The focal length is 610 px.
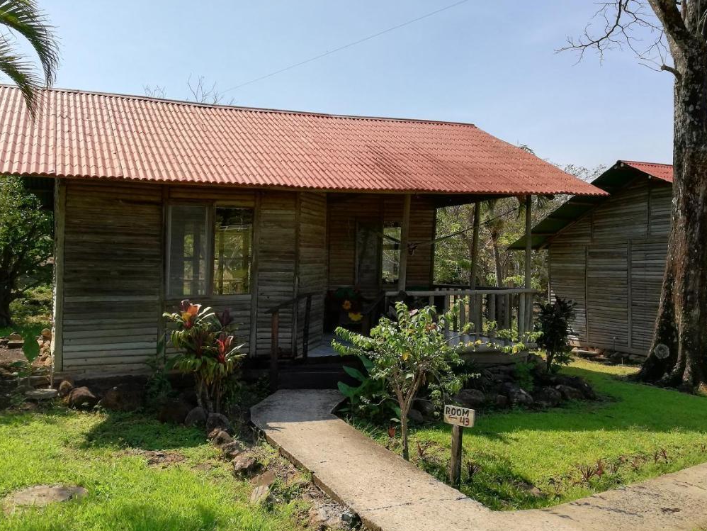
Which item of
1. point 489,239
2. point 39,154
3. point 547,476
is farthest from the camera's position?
point 489,239

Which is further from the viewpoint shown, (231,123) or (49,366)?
(231,123)

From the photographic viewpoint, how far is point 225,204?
31.3ft

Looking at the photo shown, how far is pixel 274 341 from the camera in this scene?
902 cm

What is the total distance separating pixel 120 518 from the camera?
4.63 meters

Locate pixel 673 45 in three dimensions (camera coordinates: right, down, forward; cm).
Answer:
(626, -432, 1218)

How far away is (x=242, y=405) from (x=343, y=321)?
3835 millimetres

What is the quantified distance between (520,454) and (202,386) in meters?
4.02

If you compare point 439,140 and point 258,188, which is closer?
point 258,188

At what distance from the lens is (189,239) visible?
9.36 metres

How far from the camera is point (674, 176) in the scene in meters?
12.1

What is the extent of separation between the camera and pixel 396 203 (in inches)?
521

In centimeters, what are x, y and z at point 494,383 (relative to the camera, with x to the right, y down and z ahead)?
(224, 187, 976)

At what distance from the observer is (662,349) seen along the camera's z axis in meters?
12.3

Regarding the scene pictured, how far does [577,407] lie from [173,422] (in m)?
6.20

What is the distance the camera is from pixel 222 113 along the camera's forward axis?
12411mm

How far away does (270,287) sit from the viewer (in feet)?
32.6

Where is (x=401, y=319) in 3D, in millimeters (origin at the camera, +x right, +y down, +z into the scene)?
(525, 596, 6740)

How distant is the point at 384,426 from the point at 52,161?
18.7 ft

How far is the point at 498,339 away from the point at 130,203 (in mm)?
6794

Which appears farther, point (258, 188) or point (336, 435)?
point (258, 188)

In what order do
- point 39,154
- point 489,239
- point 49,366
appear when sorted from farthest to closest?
point 489,239 → point 49,366 → point 39,154

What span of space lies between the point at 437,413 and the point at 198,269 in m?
4.25
